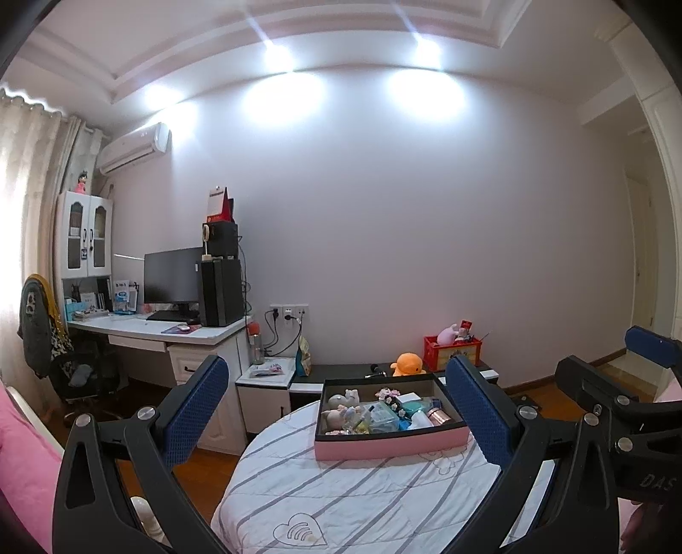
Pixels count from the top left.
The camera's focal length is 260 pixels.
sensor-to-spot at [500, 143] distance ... 1.50 meters
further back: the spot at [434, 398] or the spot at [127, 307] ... the spot at [127, 307]
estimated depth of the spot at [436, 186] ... 1.55 meters
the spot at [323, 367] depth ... 1.57 meters
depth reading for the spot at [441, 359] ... 1.38 meters
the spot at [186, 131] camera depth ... 1.63 meters
